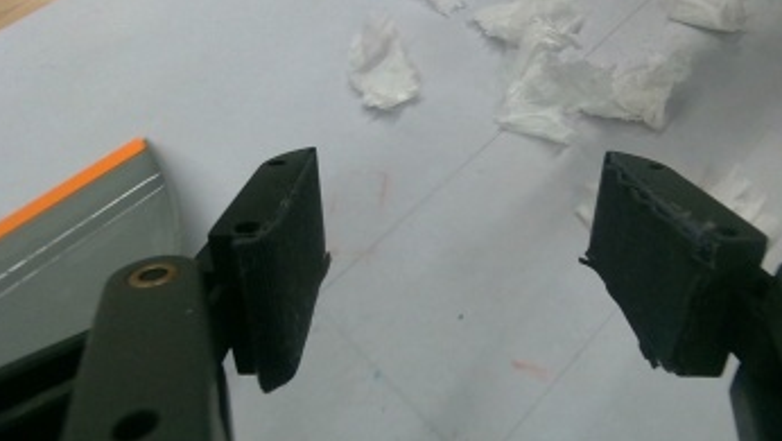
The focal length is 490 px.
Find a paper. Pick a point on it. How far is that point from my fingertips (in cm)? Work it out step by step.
Where the fingertips would meet: pixel (451, 211), depth ≈ 10.8 cm
Paper: pixel (385, 78), depth ≈ 25.8 cm
Forward = object depth - fingertip depth = 25.8 - 10.8 = 15.0 cm
Right of the fingertips ≈ -2.8 cm
Down from the fingertips ≈ -7.7 cm
Straight-line distance = √(forward² + right² + down²) = √(15.0² + (-2.8)² + (-7.7)²) = 17.1 cm
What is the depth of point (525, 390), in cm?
18.1
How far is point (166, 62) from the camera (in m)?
0.286
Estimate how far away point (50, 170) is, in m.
0.253
